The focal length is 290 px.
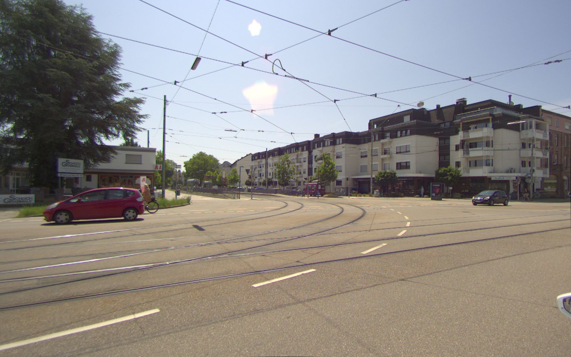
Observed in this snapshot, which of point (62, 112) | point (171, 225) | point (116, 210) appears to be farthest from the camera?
point (62, 112)

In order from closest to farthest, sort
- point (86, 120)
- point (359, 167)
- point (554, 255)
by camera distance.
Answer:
point (554, 255)
point (86, 120)
point (359, 167)

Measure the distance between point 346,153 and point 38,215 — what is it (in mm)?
51589

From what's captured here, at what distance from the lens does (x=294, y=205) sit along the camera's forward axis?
22.2 metres

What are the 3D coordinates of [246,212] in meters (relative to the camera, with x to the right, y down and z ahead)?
(-2.34, 1.73, 16.47)

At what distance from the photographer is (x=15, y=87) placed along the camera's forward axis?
2584 centimetres

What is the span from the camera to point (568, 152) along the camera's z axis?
55.4 metres

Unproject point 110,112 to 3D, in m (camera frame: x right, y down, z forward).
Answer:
(-17.15, -6.29, 28.34)

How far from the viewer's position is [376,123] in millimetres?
60594

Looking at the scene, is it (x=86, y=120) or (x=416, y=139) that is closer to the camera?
(x=86, y=120)

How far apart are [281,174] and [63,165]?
42307mm

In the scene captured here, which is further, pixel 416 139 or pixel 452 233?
pixel 416 139

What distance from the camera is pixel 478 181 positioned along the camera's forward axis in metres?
46.1

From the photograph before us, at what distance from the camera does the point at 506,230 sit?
10482mm

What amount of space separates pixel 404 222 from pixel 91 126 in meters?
28.7

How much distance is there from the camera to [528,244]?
7.86 m

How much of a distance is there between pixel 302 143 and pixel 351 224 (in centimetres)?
6222

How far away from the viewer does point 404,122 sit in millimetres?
50813

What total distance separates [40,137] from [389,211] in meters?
30.0

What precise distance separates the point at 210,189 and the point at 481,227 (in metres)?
47.8

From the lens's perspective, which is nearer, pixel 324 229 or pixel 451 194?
pixel 324 229

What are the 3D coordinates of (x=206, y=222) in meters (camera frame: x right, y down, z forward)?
(-3.37, 1.67, 12.15)

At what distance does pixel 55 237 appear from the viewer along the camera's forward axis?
327 inches
